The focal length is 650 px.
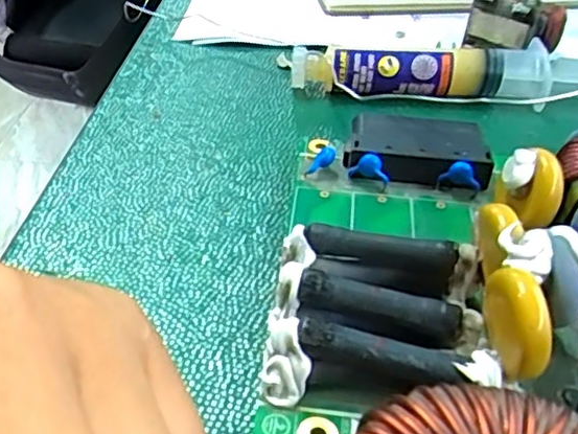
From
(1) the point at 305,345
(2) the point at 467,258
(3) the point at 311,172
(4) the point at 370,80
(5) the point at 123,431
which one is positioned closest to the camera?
(5) the point at 123,431

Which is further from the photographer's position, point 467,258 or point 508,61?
point 508,61

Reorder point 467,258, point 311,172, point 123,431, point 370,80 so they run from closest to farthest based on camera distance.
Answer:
point 123,431 → point 467,258 → point 311,172 → point 370,80

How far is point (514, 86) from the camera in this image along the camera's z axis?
9.61 inches

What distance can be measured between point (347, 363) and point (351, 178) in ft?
0.243

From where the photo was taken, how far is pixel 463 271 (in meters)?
0.145

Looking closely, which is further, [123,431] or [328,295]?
[328,295]

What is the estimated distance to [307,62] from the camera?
0.239 m

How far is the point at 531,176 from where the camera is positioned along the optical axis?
0.156 m

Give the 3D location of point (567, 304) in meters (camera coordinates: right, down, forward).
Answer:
(0.054, 0.017, 0.130)

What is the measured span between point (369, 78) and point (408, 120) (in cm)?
2.5

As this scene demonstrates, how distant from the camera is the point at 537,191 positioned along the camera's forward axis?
157mm

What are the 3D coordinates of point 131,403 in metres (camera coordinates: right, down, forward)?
(-0.025, 0.029, 0.101)

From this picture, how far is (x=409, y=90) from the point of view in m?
0.239

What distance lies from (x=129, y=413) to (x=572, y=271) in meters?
0.086

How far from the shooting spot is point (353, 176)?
18.8cm

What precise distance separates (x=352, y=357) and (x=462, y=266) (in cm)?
3.7

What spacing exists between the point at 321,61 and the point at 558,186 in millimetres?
105

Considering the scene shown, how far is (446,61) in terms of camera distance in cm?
23.7

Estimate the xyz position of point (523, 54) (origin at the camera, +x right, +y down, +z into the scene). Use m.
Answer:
(0.086, -0.059, 0.245)

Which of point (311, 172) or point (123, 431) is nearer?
point (123, 431)

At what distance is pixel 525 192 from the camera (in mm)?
158

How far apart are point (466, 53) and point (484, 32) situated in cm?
3.9
